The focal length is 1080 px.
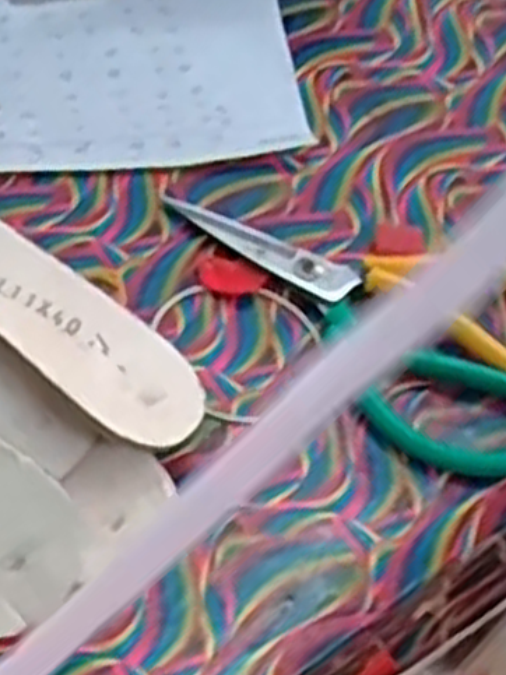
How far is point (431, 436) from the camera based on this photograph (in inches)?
17.06

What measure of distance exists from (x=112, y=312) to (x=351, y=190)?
0.495 ft

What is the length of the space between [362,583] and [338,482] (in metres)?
0.042

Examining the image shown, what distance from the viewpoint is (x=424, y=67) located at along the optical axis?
569 millimetres

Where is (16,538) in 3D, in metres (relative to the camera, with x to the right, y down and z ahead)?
(-0.078, 0.066, 0.348)

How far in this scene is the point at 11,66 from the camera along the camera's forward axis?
0.534 meters

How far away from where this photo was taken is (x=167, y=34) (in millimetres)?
558

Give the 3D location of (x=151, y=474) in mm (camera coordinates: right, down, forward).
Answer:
(-37, 51, 395)

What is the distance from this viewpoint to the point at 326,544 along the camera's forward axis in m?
0.406

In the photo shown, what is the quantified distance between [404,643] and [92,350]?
0.184 metres

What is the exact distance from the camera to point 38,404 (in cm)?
39.4

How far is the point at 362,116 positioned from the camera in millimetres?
544

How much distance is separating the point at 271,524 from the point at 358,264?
129 mm

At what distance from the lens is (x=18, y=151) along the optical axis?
50.1 centimetres

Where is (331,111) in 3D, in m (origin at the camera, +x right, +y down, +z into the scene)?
(0.038, -0.112, 0.545)

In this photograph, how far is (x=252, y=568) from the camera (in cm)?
39.4

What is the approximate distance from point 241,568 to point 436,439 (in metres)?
0.096

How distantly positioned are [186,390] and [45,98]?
0.633 feet
